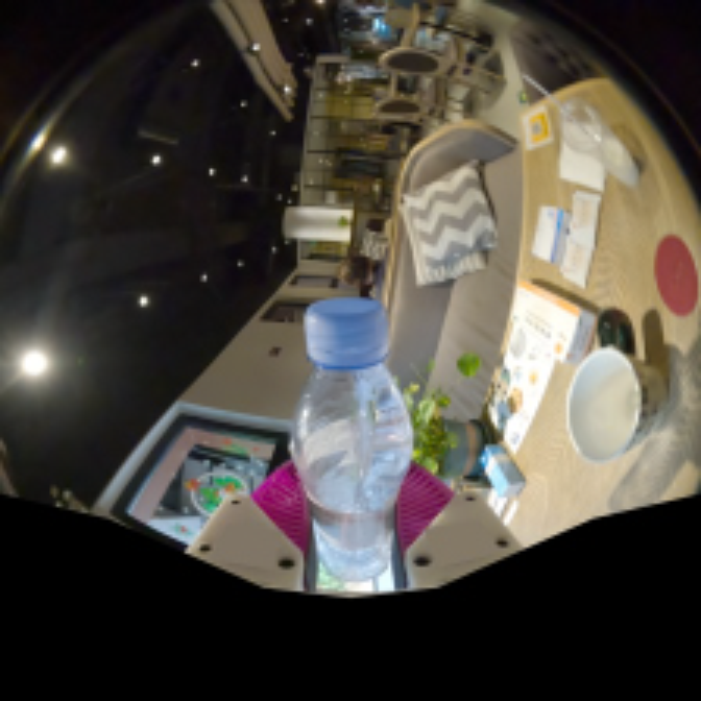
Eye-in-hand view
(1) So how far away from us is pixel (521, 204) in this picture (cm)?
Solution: 69.2 centimetres
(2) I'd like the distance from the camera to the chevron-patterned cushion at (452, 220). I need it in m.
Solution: 0.971 metres
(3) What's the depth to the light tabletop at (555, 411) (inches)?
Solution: 12.7 inches
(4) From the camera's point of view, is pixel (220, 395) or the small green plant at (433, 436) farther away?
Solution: pixel (220, 395)
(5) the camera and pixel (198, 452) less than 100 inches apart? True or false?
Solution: true
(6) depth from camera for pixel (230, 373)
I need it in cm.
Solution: 239.5 centimetres
